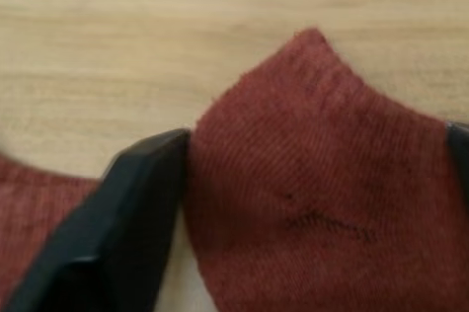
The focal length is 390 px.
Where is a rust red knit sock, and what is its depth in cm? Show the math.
Pixel: (330, 224)
Endpoints: (198, 258), (453, 167)
Apparent size = √((453 − 198)² + (258 − 167)²) = 271 px
Actual size ≈ 6.3 cm
Depth = focal length × actual size ÷ apparent size = 390 × 6.3 ÷ 271 = 9.1 cm
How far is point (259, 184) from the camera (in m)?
0.092
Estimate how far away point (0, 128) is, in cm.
10.3
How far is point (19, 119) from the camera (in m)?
0.104
